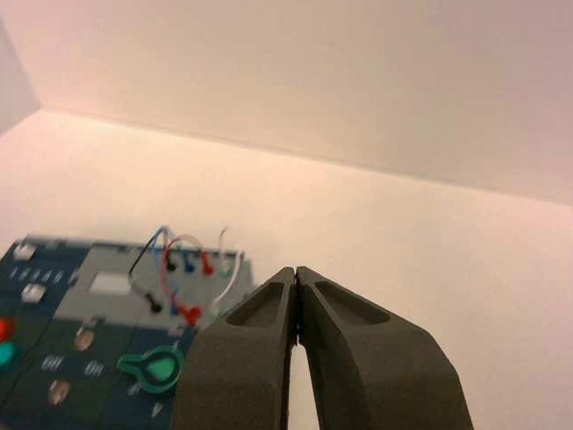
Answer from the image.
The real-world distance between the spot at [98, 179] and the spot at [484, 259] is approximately 66 cm.
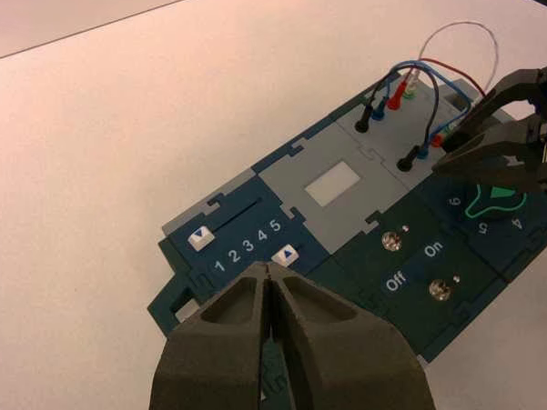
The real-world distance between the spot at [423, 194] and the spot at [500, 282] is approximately 9 cm.
